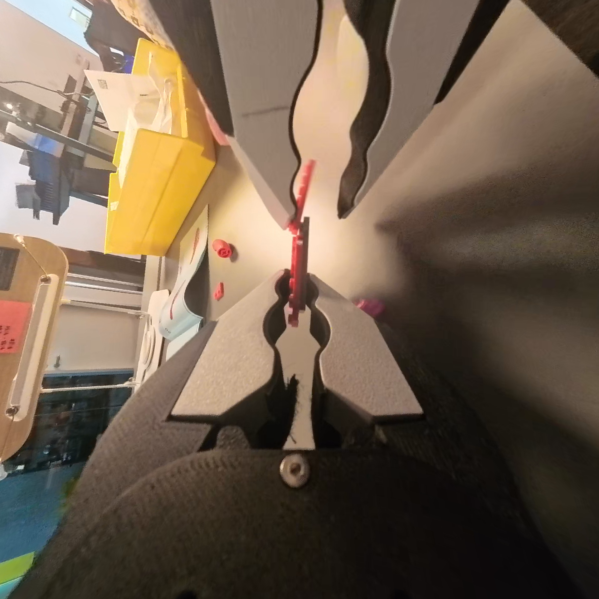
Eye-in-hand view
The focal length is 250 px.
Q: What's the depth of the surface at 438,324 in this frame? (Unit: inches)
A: ~4.4 in
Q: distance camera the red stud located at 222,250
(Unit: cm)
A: ~28.0 cm
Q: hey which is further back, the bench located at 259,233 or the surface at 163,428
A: the bench located at 259,233
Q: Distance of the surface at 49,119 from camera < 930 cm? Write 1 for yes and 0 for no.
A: 1
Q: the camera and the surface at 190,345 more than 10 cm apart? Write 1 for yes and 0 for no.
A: 0
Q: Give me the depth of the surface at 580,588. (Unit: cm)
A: ~7.2 cm
